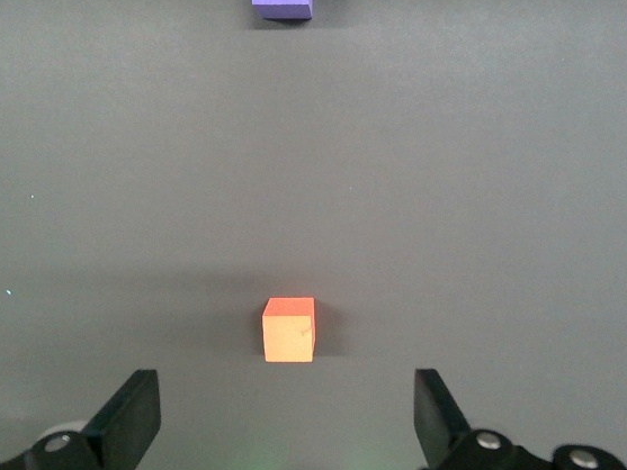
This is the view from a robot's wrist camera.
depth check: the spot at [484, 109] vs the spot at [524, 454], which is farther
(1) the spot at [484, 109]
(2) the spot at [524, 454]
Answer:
1
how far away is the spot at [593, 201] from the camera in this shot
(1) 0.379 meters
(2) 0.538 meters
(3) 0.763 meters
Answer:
2
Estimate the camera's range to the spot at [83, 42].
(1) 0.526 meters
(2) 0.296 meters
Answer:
1
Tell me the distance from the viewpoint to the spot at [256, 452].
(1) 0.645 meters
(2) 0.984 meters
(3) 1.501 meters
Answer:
1
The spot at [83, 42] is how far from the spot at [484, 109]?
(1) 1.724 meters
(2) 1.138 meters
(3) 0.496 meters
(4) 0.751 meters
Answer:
3
